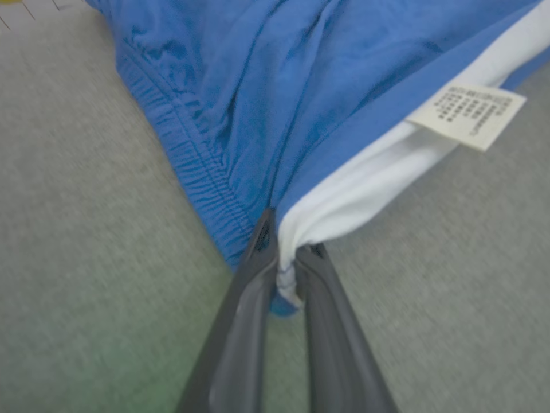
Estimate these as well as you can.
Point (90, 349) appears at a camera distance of 94 millimeters.
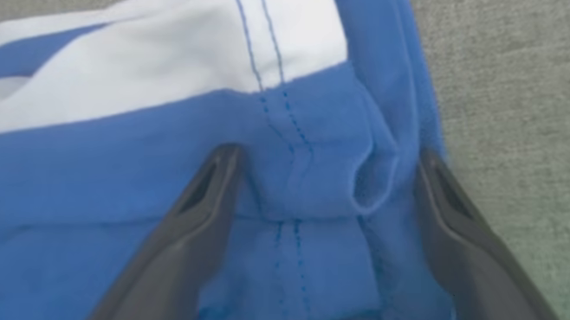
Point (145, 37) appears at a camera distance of 102 millimeters.
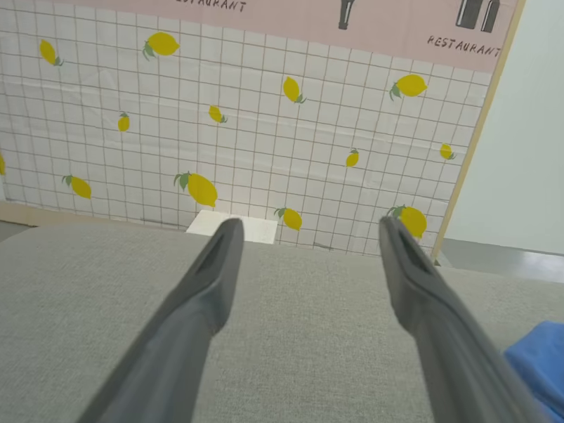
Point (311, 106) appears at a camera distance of 822 millimeters.
